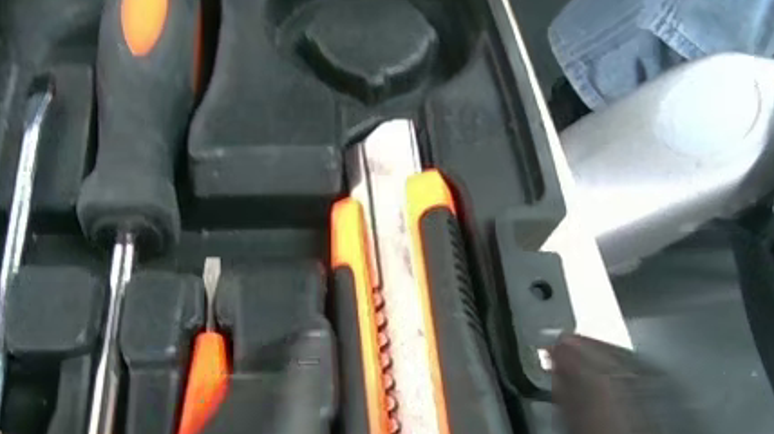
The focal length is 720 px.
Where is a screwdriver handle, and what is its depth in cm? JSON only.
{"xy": [151, 22], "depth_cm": 17.6}
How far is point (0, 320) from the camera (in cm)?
14.3
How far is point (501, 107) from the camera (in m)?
0.178
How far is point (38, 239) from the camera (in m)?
0.164
